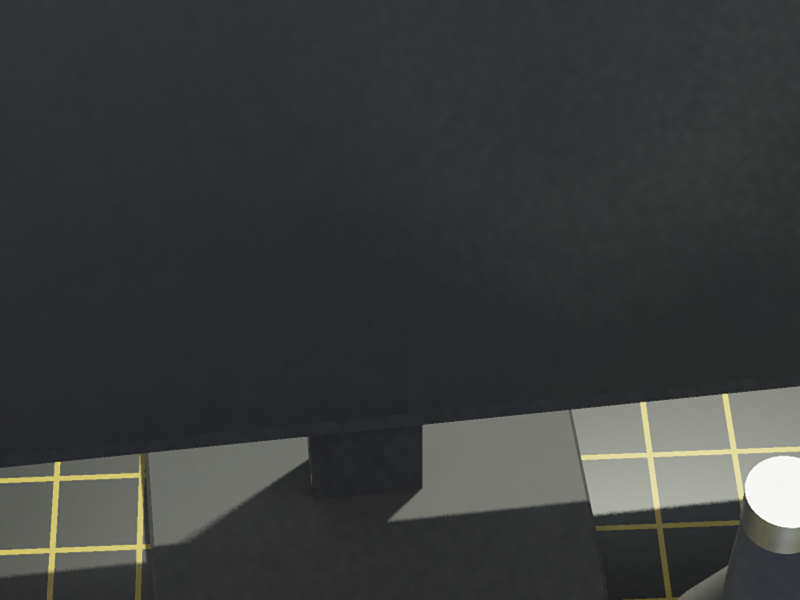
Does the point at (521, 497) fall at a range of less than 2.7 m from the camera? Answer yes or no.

Yes.

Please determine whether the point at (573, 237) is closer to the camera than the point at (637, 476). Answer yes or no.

Yes.

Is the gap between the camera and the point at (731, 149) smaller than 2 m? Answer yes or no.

Yes.

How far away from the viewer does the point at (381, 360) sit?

I'd estimate 1.069 m.

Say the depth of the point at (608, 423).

Roughly 1.208 m.

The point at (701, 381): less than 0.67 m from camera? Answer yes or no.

No.

